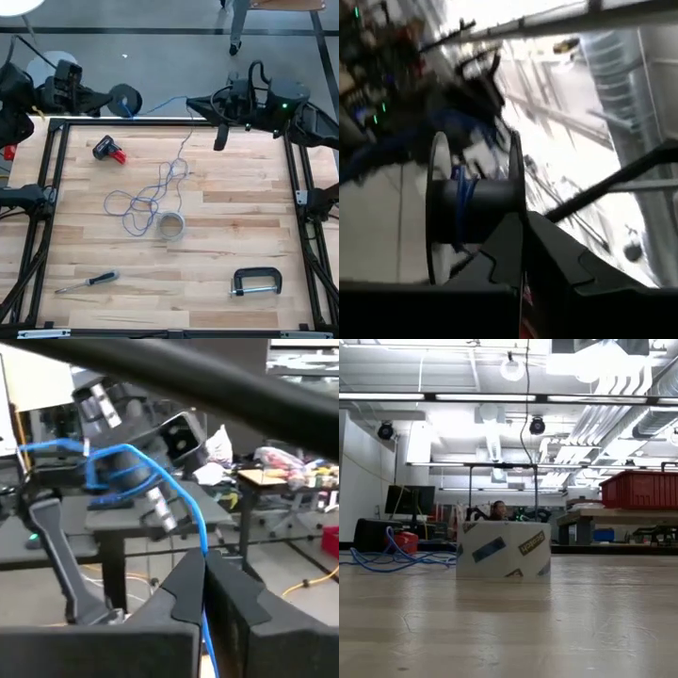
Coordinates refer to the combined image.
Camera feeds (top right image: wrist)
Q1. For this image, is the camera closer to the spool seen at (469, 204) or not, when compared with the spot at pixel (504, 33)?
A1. Yes.

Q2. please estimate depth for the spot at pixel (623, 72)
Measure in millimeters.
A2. 2568 mm from the camera.

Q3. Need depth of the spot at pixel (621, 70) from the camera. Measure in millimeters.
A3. The camera is 2561 mm from the spot at pixel (621, 70).

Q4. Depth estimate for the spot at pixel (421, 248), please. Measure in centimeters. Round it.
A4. The depth is 430 cm.

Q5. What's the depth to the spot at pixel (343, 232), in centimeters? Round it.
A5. That's 256 cm.

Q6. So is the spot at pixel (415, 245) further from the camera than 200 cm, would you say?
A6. Yes.

